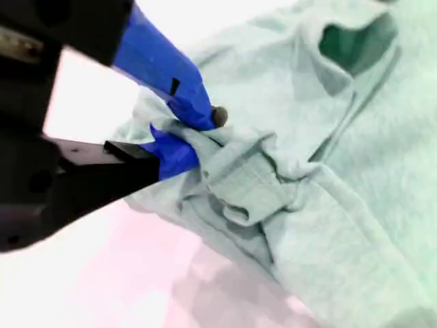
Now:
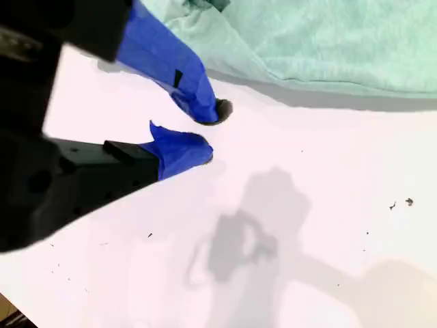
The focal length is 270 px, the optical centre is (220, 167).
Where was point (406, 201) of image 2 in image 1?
out of view
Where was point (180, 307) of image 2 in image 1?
out of view
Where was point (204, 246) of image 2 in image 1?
out of view
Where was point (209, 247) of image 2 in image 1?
out of view
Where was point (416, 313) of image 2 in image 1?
out of view
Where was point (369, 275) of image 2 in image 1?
out of view
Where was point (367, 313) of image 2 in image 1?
out of view
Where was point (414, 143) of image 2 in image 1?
out of view
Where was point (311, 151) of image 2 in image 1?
out of view
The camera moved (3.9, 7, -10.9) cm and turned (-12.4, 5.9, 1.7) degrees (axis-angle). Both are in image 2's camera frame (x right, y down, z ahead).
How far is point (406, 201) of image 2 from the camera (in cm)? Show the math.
Same point in image 1: out of view, so can't triangulate
Estimated depth ≈ 13.3 cm
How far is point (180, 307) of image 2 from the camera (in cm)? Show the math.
Same point in image 1: out of view, so can't triangulate
Estimated depth ≈ 20.6 cm
